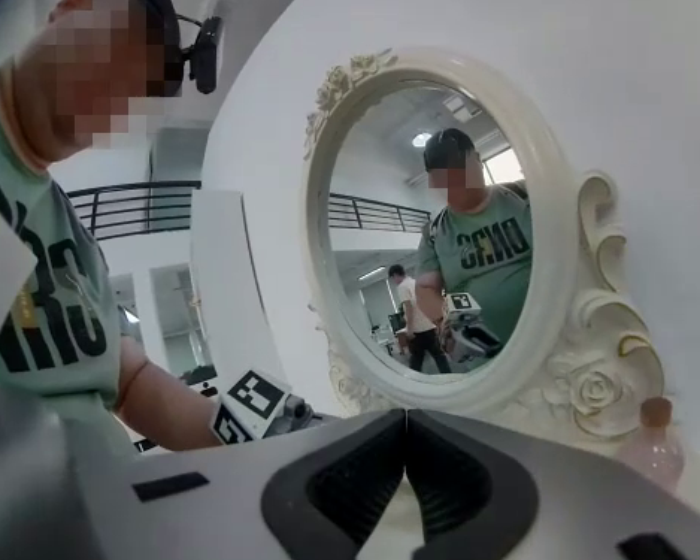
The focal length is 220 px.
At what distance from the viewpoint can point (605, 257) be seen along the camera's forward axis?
138 mm

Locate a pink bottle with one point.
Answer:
[652, 445]

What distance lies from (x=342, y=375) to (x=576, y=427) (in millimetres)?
490

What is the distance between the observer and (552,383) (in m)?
0.187

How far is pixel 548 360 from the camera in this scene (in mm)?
189

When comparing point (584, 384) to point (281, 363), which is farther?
point (281, 363)

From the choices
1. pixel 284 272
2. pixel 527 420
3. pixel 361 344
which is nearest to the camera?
pixel 527 420

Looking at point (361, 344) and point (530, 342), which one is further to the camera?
point (361, 344)

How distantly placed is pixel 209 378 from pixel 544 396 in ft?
8.256

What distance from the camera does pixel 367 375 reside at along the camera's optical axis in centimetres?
45.2

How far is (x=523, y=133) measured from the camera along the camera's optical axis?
18.6 cm

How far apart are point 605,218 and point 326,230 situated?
1.794 ft

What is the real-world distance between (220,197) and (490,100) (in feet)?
4.234

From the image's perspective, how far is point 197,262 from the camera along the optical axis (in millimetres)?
1004

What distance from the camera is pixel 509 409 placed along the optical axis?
0.233m

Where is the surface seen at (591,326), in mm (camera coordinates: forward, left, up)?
(151, -253, -44)

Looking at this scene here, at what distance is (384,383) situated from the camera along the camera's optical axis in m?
0.415

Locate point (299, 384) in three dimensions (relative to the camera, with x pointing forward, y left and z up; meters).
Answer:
(0.915, 0.229, -0.437)
